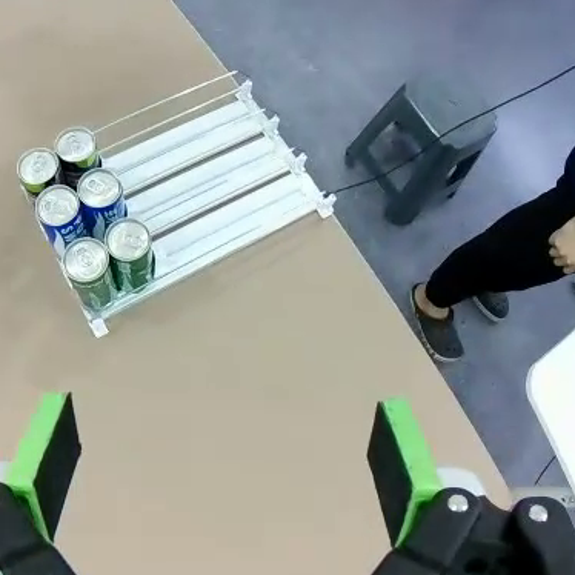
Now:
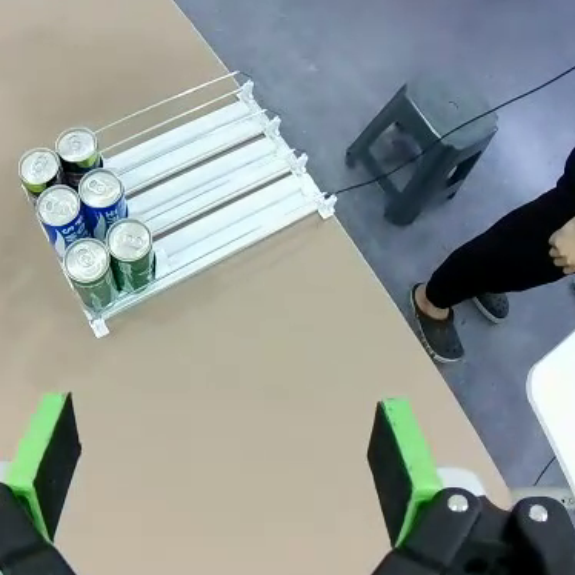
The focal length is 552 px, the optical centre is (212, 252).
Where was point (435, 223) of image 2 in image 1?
[435, 223]
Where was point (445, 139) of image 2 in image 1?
[444, 138]
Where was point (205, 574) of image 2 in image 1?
[205, 573]
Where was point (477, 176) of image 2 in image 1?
[476, 175]
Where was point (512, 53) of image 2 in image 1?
[511, 52]
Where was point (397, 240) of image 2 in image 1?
[396, 240]
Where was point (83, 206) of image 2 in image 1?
[82, 206]
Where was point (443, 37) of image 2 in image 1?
[442, 37]
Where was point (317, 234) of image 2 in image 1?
[316, 233]
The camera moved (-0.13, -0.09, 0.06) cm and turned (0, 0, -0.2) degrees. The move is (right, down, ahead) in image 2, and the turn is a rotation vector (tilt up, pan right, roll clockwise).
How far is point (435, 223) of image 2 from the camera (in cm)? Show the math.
In image 1: (435, 223)
Lens distortion: too large to triangulate
Depth by eye ~ 184.4 cm
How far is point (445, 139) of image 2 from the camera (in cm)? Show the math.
In image 1: (444, 138)
Lens distortion: too large to triangulate
Depth by eye ~ 145.1 cm
